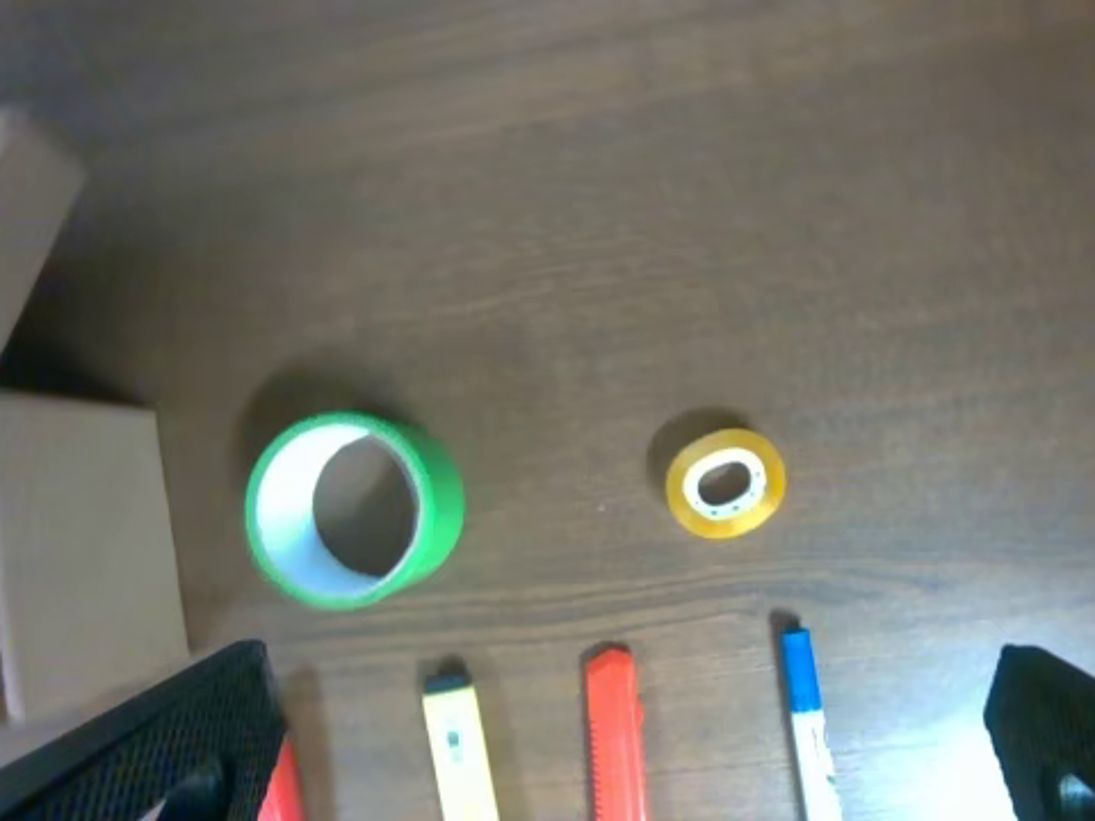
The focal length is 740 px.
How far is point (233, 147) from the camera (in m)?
0.410
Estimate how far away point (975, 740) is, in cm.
36.0
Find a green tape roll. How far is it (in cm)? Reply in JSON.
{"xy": [297, 562], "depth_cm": 35.3}
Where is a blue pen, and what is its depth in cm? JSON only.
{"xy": [806, 703], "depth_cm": 35.5}
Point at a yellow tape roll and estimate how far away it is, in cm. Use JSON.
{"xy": [719, 521], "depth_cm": 35.8}
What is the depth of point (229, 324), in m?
0.402
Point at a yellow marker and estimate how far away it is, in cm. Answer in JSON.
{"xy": [450, 703], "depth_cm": 36.3}
